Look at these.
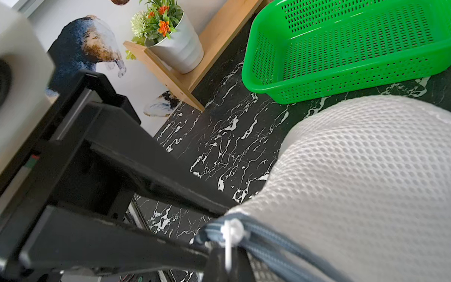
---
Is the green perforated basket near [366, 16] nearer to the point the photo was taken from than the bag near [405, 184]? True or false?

False

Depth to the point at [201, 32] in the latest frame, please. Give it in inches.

Around 30.8 inches

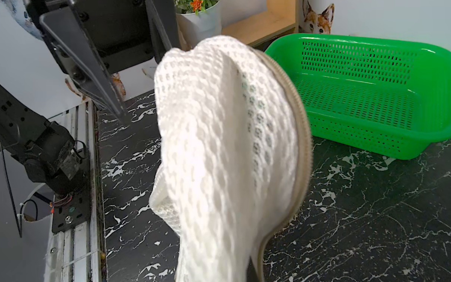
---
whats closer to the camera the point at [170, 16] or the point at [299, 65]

The point at [170, 16]

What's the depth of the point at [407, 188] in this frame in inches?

Around 16.9 inches

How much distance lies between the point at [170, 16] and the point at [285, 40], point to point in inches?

Around 19.9 inches

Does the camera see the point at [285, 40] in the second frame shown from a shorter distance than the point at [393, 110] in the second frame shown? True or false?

False

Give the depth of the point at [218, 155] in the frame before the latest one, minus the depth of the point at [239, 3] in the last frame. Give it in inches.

-8.1 inches

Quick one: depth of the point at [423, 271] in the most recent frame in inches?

Around 14.0 inches

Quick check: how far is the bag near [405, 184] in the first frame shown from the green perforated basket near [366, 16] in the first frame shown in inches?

Around 21.7 inches

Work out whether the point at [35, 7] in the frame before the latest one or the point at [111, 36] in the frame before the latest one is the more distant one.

The point at [111, 36] in the frame before the latest one

